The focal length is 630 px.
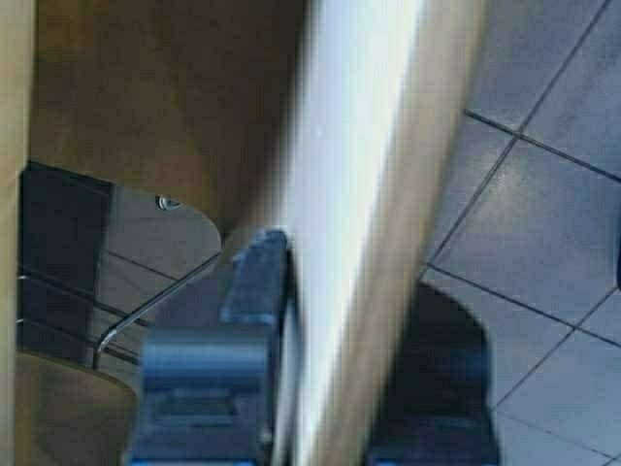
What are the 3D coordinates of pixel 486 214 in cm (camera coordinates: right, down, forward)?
(24.1, -0.5, 100.8)

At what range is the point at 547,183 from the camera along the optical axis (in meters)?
0.96

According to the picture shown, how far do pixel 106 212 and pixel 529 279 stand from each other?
73.2cm

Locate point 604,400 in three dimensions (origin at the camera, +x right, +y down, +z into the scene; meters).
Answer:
(0.533, 0.366, 1.239)

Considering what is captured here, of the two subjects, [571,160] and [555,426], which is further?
[555,426]

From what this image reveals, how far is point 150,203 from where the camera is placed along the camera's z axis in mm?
1048

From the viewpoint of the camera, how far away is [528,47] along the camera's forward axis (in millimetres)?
837

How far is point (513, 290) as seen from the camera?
109.7 cm

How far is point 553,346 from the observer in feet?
3.83

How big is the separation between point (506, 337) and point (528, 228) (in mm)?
260

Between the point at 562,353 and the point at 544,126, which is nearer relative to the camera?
the point at 544,126

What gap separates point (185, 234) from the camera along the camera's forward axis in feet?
3.56

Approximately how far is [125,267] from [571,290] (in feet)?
2.62

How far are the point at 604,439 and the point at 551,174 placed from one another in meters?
0.69

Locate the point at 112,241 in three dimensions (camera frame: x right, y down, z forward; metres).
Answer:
(-0.398, 0.043, 1.103)

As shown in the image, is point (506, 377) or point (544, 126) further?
point (506, 377)

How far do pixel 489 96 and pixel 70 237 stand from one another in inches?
29.56

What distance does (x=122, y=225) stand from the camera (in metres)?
1.08

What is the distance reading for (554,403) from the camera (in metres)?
1.26

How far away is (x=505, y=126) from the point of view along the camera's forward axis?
90.9 cm

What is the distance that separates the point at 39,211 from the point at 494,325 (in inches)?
32.87
